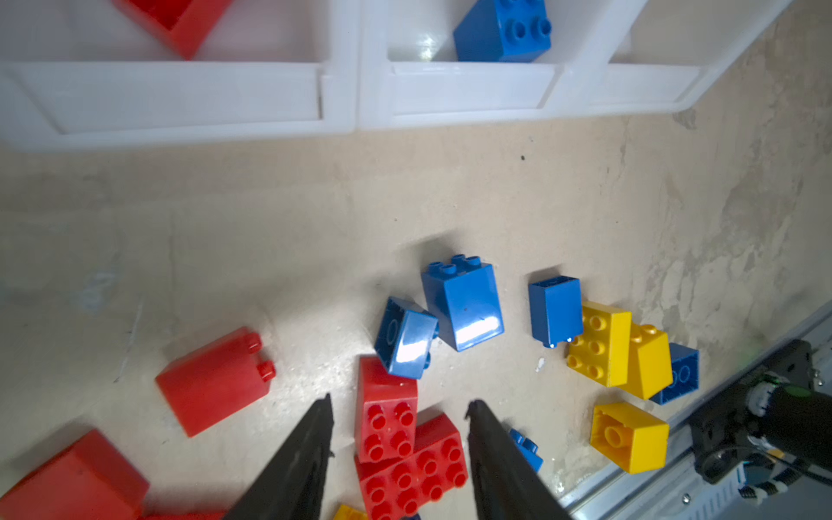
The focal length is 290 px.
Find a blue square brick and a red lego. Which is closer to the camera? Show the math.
Blue square brick: at (556, 307), depth ≈ 19.6 cm
Red lego: at (218, 380), depth ≈ 13.6 cm
Depths: 13.6 < 19.6
Closer to the camera: red lego
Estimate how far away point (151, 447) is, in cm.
14.3
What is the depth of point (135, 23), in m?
0.128
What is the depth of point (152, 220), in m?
0.138
